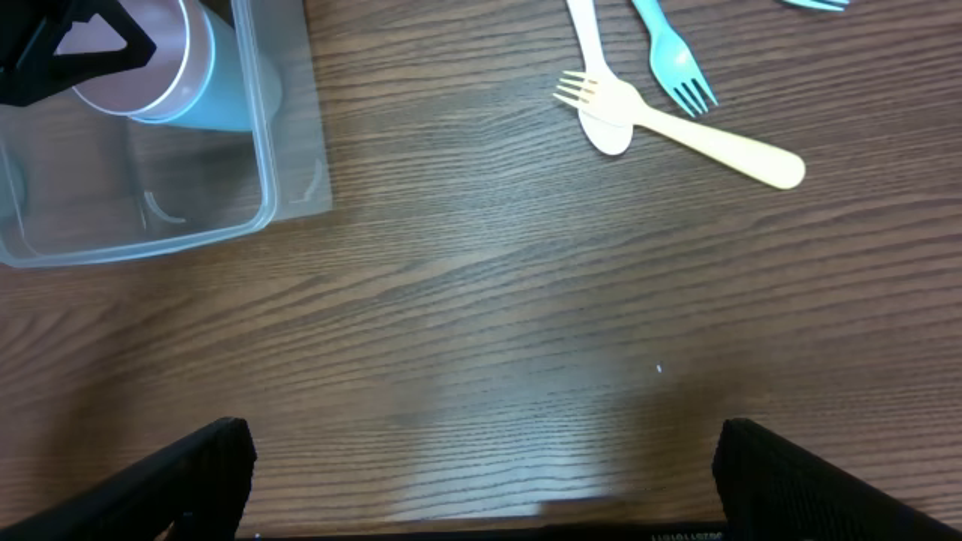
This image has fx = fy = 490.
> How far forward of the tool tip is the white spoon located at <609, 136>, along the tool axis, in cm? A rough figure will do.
24 cm
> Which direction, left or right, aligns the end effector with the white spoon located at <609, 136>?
Right
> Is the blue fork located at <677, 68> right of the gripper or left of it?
Right
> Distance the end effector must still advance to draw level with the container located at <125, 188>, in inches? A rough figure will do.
12 in
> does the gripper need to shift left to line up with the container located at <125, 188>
Yes
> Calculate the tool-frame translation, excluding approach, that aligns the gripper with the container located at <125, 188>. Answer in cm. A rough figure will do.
28 cm left / 3 cm down
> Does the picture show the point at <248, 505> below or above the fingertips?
Below
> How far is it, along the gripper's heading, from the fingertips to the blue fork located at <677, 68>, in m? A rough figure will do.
0.25 m
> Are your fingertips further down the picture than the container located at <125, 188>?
Yes
